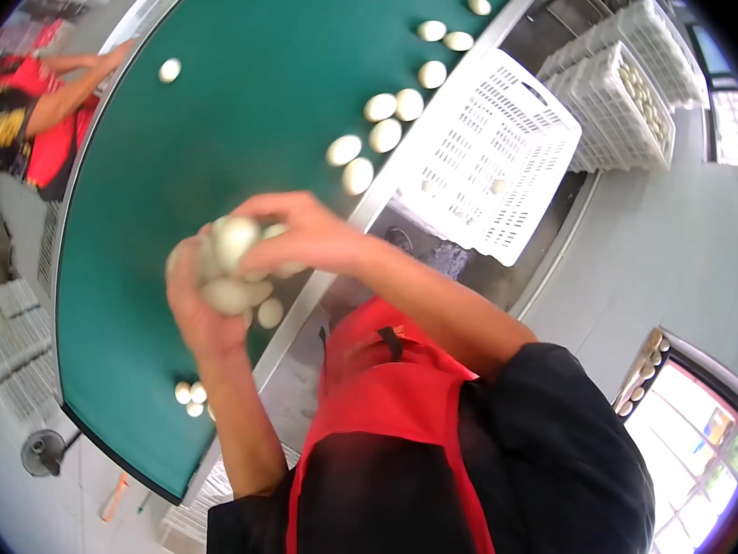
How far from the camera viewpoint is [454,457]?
197 mm

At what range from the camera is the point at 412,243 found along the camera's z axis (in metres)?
1.344

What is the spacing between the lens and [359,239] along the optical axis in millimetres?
283

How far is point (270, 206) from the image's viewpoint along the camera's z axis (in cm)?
27.1

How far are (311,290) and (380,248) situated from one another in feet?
0.806

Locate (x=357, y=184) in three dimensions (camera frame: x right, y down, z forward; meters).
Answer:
(-0.018, -0.148, 0.436)

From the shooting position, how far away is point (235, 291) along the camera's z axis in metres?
0.286

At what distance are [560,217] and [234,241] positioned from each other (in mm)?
1676

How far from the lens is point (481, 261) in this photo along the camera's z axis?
1399mm

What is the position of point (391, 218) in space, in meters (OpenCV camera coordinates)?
(0.106, -0.267, 1.272)

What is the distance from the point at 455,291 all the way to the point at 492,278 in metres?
1.229

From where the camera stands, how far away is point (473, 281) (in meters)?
1.434

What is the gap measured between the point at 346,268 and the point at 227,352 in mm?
159

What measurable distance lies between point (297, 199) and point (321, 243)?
55mm

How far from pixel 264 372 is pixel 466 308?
43.1 centimetres

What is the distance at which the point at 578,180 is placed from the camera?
4.147ft

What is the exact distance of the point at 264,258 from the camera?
0.861ft

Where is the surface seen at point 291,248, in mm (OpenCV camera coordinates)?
(-75, -27, 266)
